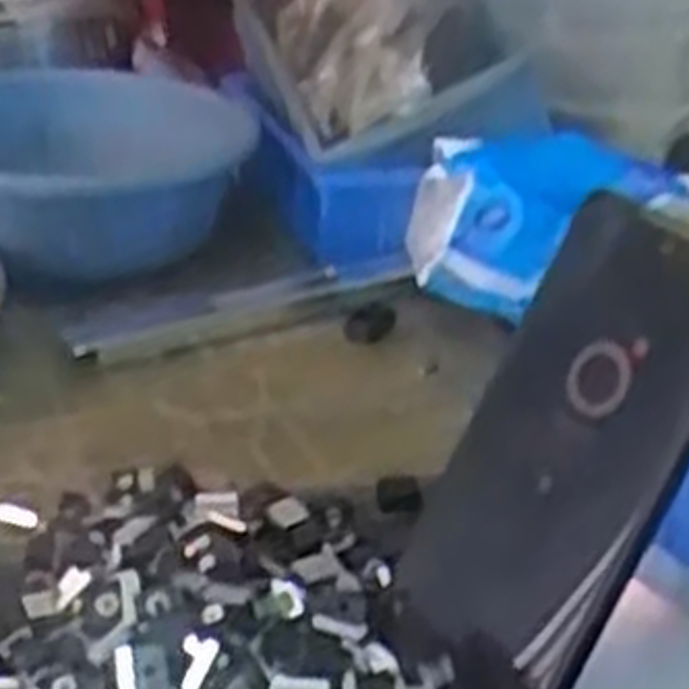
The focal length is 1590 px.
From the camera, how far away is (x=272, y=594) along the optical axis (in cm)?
50.4

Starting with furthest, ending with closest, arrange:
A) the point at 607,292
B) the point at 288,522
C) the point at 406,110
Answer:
the point at 406,110 > the point at 288,522 > the point at 607,292

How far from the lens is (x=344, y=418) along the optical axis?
28.99 inches

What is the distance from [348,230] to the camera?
0.871 metres

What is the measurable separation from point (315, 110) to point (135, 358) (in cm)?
18.9

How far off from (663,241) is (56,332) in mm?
369

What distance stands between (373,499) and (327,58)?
30.6cm

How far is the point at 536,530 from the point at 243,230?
0.414 m

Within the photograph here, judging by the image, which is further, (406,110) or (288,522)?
(406,110)

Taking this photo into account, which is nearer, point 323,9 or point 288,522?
point 288,522

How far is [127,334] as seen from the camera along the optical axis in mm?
781

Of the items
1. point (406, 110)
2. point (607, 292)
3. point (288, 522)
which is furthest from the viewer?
point (406, 110)

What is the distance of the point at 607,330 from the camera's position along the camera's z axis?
1.597 feet

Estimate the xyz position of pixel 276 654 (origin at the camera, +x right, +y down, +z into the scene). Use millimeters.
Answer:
(-20, 92, 470)

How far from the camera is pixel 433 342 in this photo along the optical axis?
801mm

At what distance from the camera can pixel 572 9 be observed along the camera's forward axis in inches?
41.04

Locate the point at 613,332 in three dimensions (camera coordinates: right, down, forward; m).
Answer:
(0.082, -0.004, 0.484)

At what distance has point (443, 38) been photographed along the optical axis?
862 millimetres

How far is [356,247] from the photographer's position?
34.45 inches

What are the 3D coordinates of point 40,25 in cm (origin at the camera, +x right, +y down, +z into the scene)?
(-19.3, -20.3, 103.1)

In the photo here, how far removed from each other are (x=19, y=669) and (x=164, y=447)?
19.3 centimetres

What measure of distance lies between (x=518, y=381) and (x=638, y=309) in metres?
0.051

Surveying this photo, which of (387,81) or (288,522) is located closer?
(288,522)
